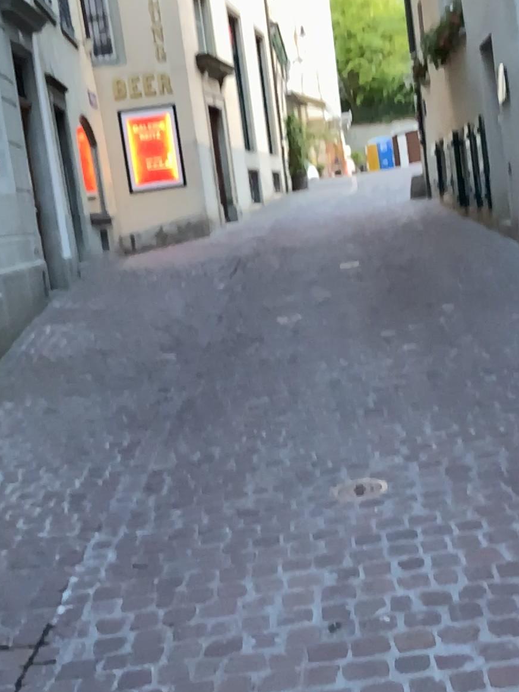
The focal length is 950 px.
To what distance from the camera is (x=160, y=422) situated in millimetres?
4677

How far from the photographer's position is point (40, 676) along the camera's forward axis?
2.55 meters

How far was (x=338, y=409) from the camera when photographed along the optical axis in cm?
454

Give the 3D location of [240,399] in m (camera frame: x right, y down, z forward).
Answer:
(-0.10, 0.28, 4.85)

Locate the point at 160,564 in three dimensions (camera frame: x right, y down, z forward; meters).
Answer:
(-0.33, 0.73, 3.16)

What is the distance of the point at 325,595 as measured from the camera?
274 cm

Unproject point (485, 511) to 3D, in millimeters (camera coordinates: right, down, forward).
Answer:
(737, 541, 3149)

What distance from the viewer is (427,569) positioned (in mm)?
2799

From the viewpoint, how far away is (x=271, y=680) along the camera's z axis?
7.67 ft

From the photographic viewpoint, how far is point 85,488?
3.99 metres

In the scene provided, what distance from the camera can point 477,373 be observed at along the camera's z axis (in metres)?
4.58

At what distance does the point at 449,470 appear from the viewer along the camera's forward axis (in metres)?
3.56
